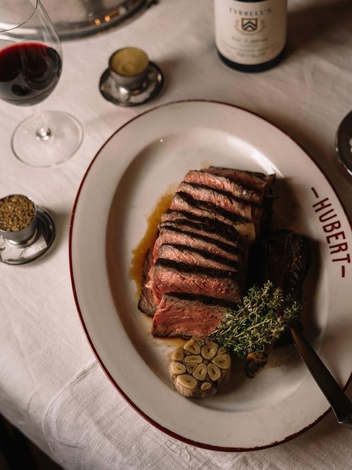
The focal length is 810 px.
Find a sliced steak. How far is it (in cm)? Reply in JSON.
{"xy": [195, 243], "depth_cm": 80.7}
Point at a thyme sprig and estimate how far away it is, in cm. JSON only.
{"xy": [256, 320], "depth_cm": 73.8}
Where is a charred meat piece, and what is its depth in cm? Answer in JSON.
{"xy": [283, 275], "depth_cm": 80.6}
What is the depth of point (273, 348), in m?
0.79
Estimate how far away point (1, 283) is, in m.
0.86
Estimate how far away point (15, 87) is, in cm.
84.2
